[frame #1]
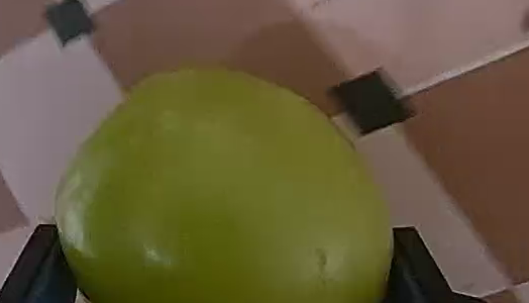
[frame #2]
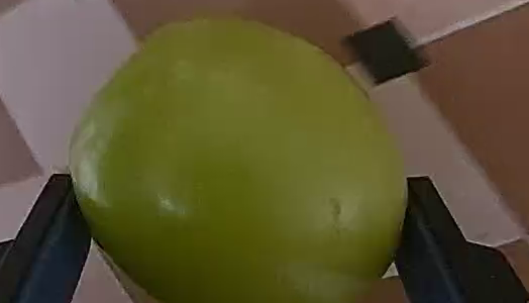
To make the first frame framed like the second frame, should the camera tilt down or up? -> down
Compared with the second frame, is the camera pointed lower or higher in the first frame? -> higher
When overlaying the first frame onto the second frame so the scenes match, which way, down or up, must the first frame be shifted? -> up
